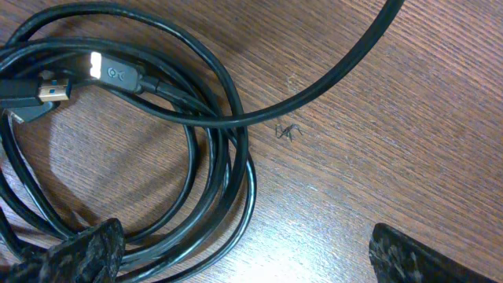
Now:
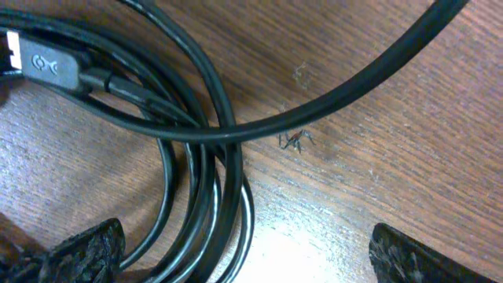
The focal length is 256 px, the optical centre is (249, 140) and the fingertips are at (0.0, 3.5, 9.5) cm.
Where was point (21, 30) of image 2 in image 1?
[102, 51]
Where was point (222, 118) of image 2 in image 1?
[234, 109]
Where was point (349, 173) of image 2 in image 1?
[329, 157]
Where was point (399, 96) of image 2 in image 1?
[365, 99]
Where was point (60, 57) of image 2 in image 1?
[127, 69]
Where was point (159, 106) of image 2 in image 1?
[191, 102]
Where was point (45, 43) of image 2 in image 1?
[118, 60]
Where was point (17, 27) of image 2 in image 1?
[99, 49]
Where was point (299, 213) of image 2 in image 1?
[291, 189]
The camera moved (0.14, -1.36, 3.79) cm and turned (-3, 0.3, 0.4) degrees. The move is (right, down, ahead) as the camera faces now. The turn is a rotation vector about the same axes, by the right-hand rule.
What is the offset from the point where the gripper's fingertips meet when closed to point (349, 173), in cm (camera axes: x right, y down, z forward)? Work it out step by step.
In image 1: (329, 157)
Lens distortion: small
Without the rotation = (329, 157) rotated by (3, -0.3, -0.4) degrees = (327, 143)
Disparity in y = 143 - 173 = -30 px
Pixels from centre = 143 - 140 = 3 px
Depth = (focal length * move down - pixels from centre * move ahead) / disparity = (256 * (-1.36) - 3 * 3.79) / (-30) = (-348.16 - 11.37) / (-30) = -359.53 / (-30) = 12.0 cm
Right of the camera = (x - centre x) * depth / focal length = (349 - 249) * 12.0 / 256 = 4.7 cm
Down from the camera = (y - centre y) * depth / focal length = (173 - 140) * 12.0 / 256 = 1.5 cm
Offset = (right, down, depth) - fingertips = (4.7, 1.5, 12.0) - (0.0, 3.5, 9.5) = (4.7, -2.0, 2.5) cm
Would the fingertips close on that exact spot? no
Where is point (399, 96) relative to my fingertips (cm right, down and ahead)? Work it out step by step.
In image 1: (365, 99)
Lens distortion: small
Without the rotation = (365, 99) rotated by (3, -0.3, -0.4) degrees = (364, 84)
Disparity in x = 364 - 399 = -35 px
Pixels from centre = 364 - 249 = 115 px
Depth = (focal length * move right - pixels from centre * move ahead) / disparity = (256 * 0.14 - 115 * 3.79) / (-35) = (35.84 - 435.85) / (-35) = -400.01 / (-35) = 11.4 cm
Right of the camera = (x - centre x) * depth / focal length = (399 - 249) * 11.4 / 256 = 6.7 cm
Down from the camera = (y - centre y) * depth / focal length = (96 - 140) * 11.4 / 256 = -2.0 cm
Offset = (right, down, depth) - fingertips = (6.7, -2.0, 11.4) - (0.0, 3.5, 9.5) = (6.7, -5.5, 1.9) cm
Would the fingertips close on that exact spot? no
